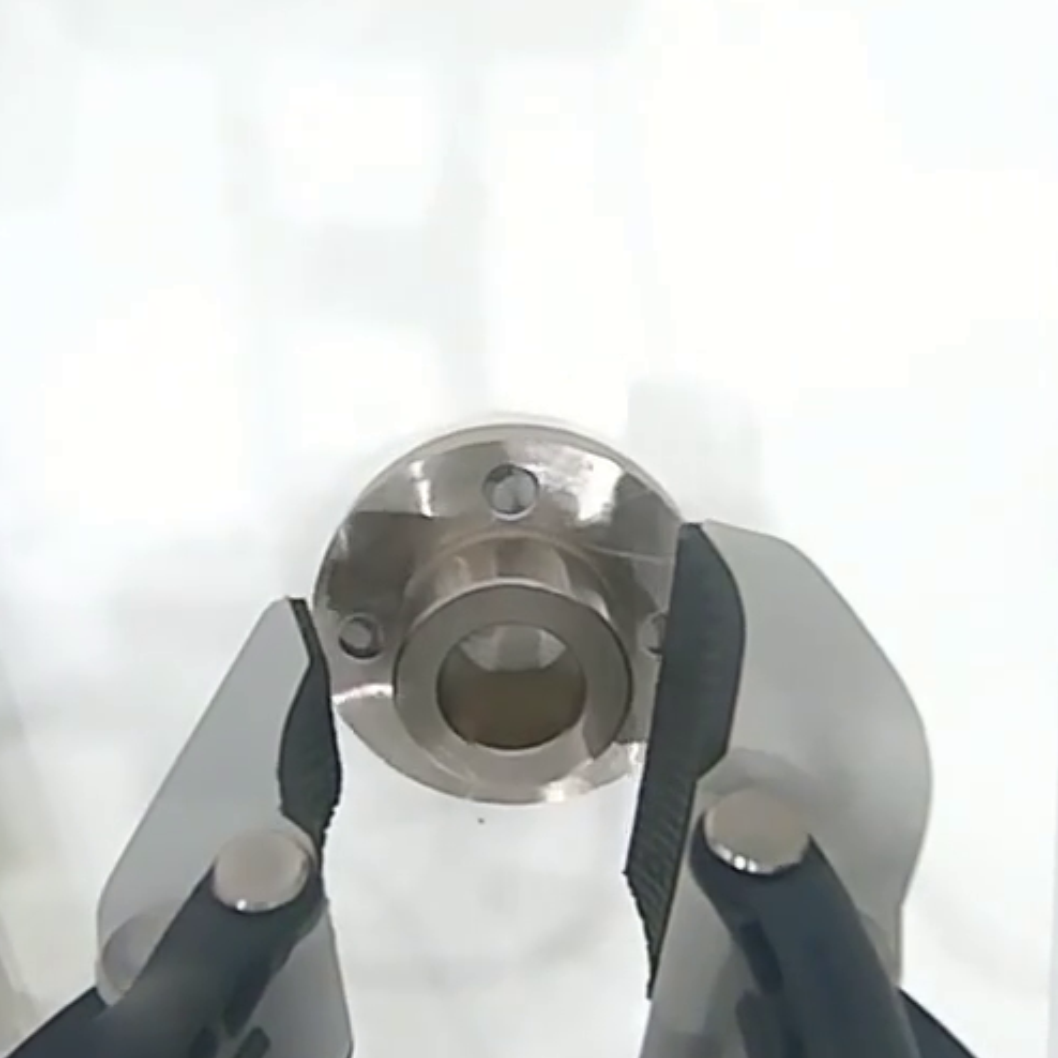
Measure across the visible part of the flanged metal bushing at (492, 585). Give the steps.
True size: about 4.9 cm
Endpoints: (461, 795), (517, 424)
Size in pixels = sqrt((517 - 461)^2 + (795 - 424)^2) = 375 px
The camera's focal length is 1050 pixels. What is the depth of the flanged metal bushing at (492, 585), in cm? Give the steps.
Depth = focal length * true size / size in pixels = 1050 * 4.9 / 375 = 13.7 cm
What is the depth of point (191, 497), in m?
0.147
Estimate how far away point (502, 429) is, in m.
0.142
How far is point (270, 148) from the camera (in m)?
0.130
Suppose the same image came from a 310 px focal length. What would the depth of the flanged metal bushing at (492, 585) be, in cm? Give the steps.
Depth = focal length * true size / size in pixels = 310 * 4.9 / 375 = 4.1 cm
